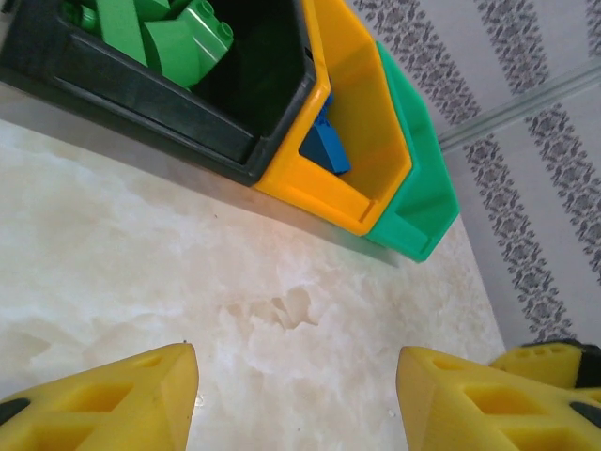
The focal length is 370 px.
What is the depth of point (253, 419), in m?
0.19
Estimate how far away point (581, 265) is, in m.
0.68
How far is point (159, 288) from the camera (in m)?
0.17
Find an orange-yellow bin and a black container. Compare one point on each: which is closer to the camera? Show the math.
Orange-yellow bin: pixel (353, 199), depth ≈ 26.7 cm
Black container: pixel (228, 126), depth ≈ 18.1 cm
Comparison: 18.1 < 26.7
Closer: black container
